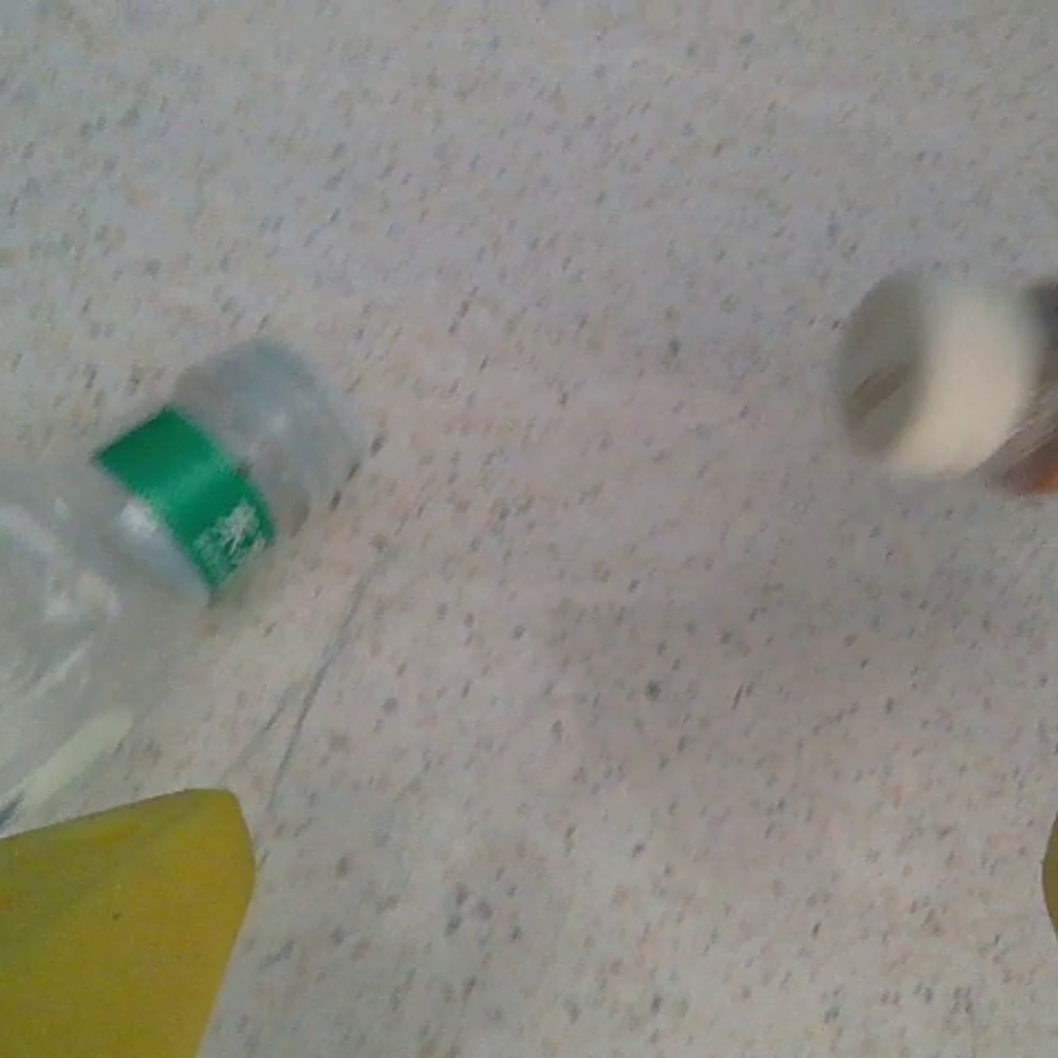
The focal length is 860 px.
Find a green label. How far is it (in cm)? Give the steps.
Location: (164, 461)
Endpoints: (134, 428), (251, 557)
Size in pixels = √((251 - 134)² + (557 - 428)²) = 174 px
Real size ≈ 3.3 cm
Distance from the camera = focal length · real size / size in pixels = 860 · 3.3 / 174 = 16.3 cm
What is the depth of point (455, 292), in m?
0.246
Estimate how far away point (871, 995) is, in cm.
22.0
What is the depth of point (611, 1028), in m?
0.198
